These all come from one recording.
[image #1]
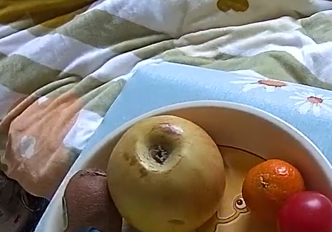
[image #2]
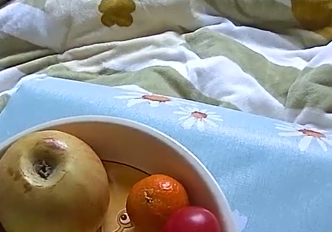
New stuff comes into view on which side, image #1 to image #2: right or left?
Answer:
Right.
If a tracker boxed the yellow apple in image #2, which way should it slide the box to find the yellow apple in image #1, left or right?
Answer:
Right.
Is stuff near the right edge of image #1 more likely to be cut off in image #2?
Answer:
No.
